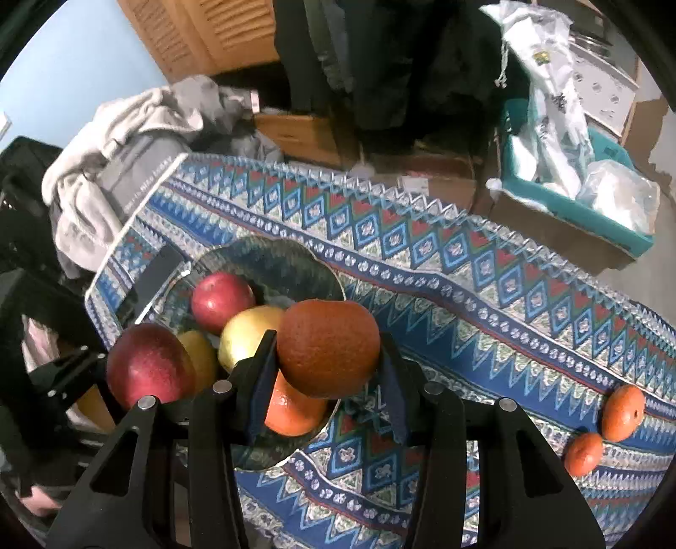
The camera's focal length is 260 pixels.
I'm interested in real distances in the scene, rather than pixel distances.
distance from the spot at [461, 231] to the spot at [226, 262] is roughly 10.6 inches
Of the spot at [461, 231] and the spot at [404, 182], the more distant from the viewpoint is the spot at [404, 182].
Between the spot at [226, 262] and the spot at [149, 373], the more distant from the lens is the spot at [226, 262].
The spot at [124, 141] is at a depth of 14.1 inches.
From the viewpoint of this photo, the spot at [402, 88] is 14.3 inches away.
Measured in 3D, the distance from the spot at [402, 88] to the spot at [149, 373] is 20.3 inches.
